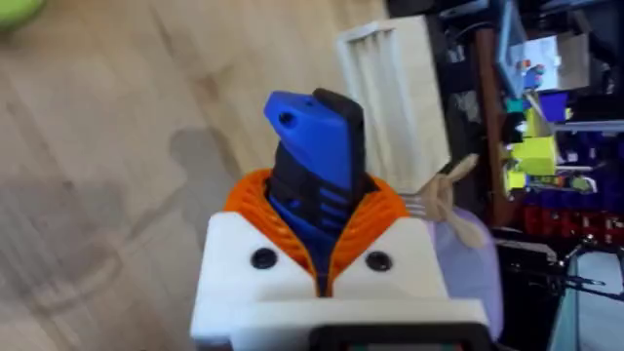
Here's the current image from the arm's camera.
What's the depth of the screwdriver seen at (314, 155) in this frame? (Unit: cm) Digits only. 14.9
Could you check if the point at (564, 51) is closer to the camera than 200 centimeters? Yes
How far is the point at (69, 65) from where the picture was taken? (Unit: cm) Digits only. 19.4
How much distance lies between the point at (249, 252) and the screwdriver seen at (314, 155), point to point? (Unit: cm) Digits only. 4.8
Compare the point at (546, 71) with the point at (44, 150): which one is closer to the camera? point at (44, 150)
Is the gap between the camera and the point at (249, 252) smaller than 30 centimeters? Yes
